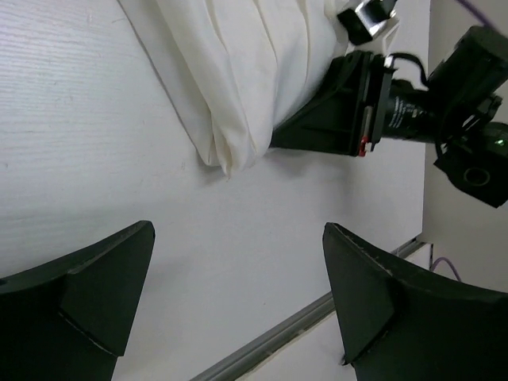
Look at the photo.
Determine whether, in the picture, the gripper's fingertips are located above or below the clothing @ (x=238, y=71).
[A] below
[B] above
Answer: [A]
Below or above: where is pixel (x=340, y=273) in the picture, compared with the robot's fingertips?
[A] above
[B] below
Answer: [B]
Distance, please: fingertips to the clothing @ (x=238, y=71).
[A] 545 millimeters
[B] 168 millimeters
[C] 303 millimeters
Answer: [B]
